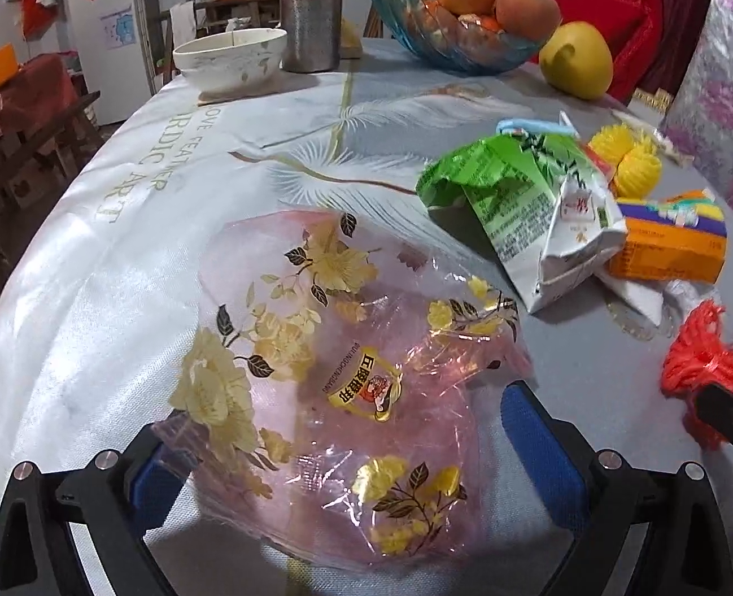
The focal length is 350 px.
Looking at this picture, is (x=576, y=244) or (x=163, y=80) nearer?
(x=576, y=244)

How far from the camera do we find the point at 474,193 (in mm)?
145

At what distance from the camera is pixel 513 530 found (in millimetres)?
90

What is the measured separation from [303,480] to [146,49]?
7.984 ft

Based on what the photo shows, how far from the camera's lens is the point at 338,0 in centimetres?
28.6

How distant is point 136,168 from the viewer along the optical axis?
0.202m

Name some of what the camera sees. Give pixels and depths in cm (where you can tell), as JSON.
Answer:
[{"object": "pink see-through plastic bag", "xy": [336, 378]}, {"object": "table", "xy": [77, 277], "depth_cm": 13.8}, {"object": "blue glass fruit bowl", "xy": [449, 40]}, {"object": "yellow pomelo", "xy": [576, 59], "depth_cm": 34.7}, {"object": "steel bottle", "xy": [312, 0], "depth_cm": 27.4}, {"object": "white bowl", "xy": [229, 59], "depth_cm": 23.7}]

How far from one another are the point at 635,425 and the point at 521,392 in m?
0.076

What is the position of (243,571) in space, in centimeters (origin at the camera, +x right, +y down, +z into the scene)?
(-3.8, 8.6, 7.8)

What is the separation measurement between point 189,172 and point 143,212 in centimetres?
4.4

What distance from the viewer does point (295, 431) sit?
94mm

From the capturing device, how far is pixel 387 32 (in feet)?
5.585

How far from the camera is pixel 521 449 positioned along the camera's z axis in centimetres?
9.5

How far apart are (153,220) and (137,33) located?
2.226 meters

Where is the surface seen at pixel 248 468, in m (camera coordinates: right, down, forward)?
(-0.033, 0.048, 0.086)

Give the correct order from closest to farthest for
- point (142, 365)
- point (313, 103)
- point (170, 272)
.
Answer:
point (142, 365)
point (170, 272)
point (313, 103)

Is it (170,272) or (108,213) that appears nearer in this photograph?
(170,272)

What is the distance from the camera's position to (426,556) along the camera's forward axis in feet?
0.277
